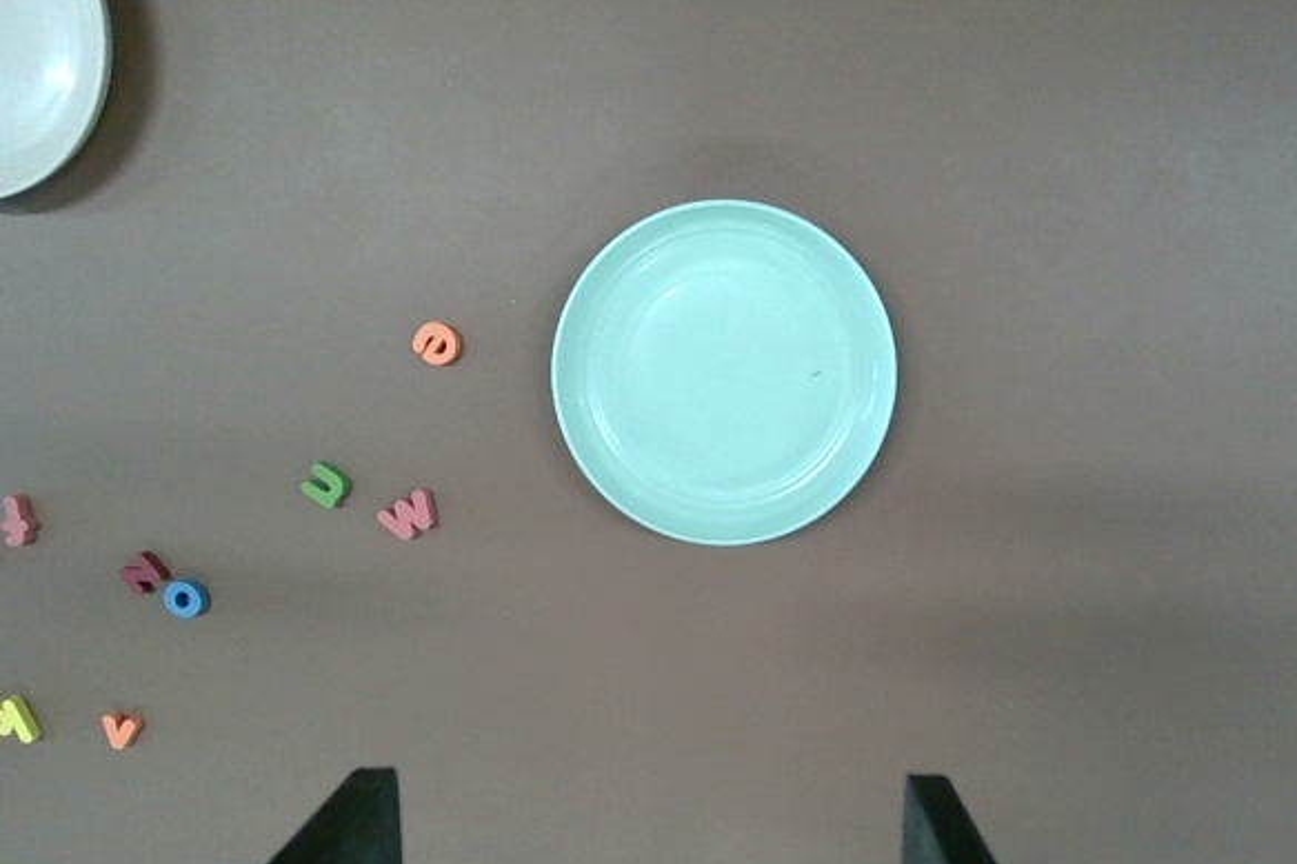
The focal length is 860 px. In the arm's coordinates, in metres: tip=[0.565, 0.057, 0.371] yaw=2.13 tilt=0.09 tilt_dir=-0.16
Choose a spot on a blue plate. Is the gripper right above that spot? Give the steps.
Blue plate: at (727, 365)
Where the gripper would land: (729, 466)
Error right in the picture ≈ 0.000 m
Error up in the picture ≈ 0.062 m
Picture right, in the arm's axes = (cos(yaw), sin(yaw)) = (cos(2.13), sin(2.13)) = (-0.531, 0.848)
Picture up, in the arm's axes = (-sin(yaw), cos(yaw)) = (-0.848, -0.531)
Move = error right * picture right + error up * picture up = 0.000 * (-0.531, 0.848) + 0.062 * (-0.848, -0.531) = (-0.053, -0.033) m
Goal = tip + move = (0.565, 0.057) + (-0.053, -0.033) = (0.512, 0.024) m
Distance to move = sqrt((-0.053)^2 + (-0.033)^2) = 0.062 m
Lined up (within 0.02 m)? 0.062 >= 0.02, so no
